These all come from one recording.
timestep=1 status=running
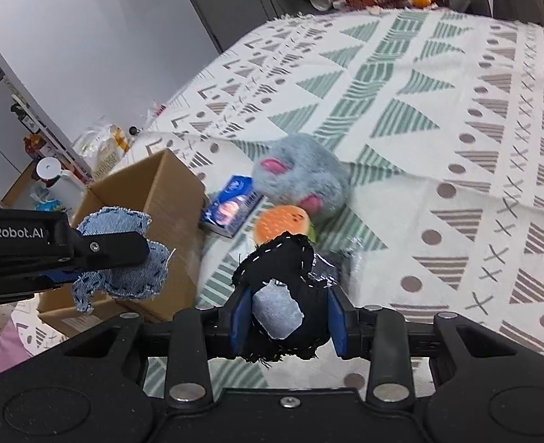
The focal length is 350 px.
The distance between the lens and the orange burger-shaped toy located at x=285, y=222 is 11.2 inches.
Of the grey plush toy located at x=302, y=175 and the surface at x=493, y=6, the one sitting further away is the surface at x=493, y=6.
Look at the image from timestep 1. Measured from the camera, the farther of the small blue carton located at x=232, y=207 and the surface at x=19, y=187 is the surface at x=19, y=187.
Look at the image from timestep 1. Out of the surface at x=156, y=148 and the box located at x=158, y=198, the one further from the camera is the surface at x=156, y=148.
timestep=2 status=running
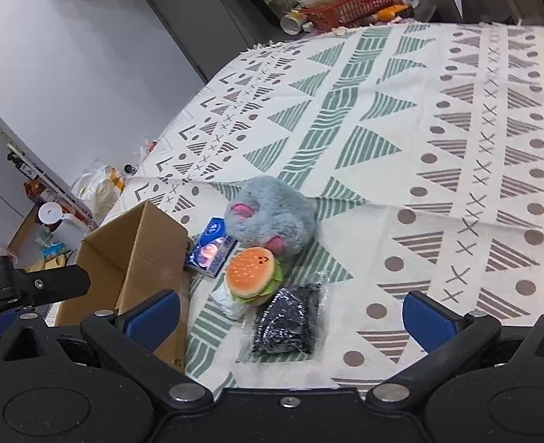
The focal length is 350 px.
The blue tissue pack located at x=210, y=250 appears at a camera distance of 16.0 inches.
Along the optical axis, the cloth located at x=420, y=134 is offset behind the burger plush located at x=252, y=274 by 2.6 inches.
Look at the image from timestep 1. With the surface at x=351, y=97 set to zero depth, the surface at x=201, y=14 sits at 43.4 inches.
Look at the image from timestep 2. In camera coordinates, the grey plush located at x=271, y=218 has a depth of 12.8 inches.
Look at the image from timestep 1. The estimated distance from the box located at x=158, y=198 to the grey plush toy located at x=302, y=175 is 5.8 inches.
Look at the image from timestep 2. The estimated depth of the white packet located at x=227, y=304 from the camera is 13.2 inches.
